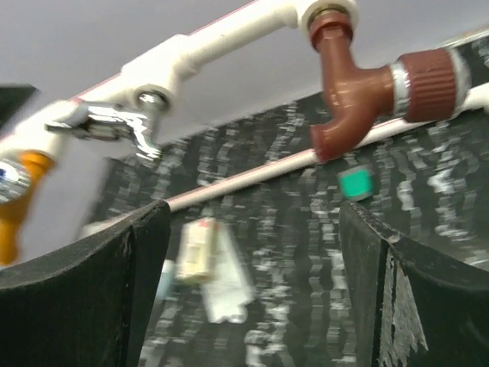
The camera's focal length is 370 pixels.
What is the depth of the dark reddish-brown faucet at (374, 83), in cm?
17.9
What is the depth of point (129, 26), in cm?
74.4
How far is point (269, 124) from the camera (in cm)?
81.8
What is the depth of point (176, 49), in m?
0.288
